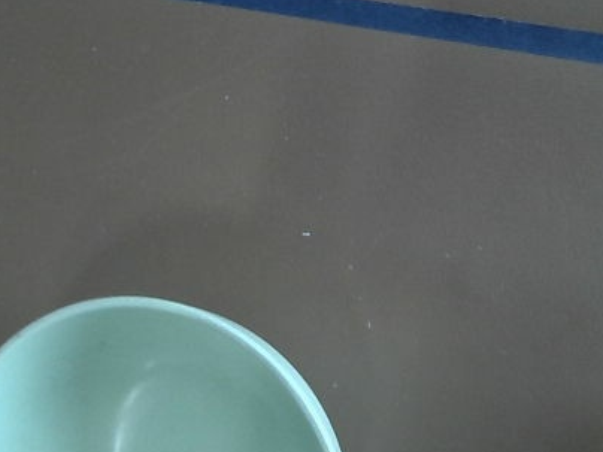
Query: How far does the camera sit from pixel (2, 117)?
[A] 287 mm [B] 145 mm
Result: [A]
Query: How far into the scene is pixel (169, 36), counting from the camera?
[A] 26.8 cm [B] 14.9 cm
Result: [A]
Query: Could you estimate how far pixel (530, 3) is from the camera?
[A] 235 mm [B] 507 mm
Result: [A]
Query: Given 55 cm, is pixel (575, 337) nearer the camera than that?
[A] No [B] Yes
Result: [B]
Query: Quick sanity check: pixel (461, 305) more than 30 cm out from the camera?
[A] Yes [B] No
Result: [B]
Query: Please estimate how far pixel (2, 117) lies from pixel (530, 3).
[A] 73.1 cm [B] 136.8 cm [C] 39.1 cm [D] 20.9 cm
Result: [D]
